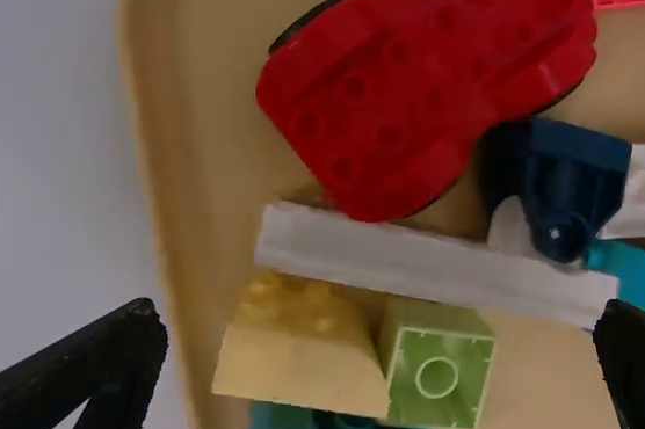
Query: Tell me if the tool tip is pointed at the long white strip with no more than 3.3 cm of miss. True or false?
Result: True.
Query: Tell me if the tool tip is pointed at the yellow brick with no more than 2 cm of miss. True or false?
Result: False.
Query: Tell me if the tool tip is pointed at the light green block with no more than 2 cm of miss. True or false?
Result: False.
Query: how far do I still have to push forward to be even with the light green block
Use a full sentence.
Result: The along-axis distance from the fingertips to the light green block works out to 2.6 cm.
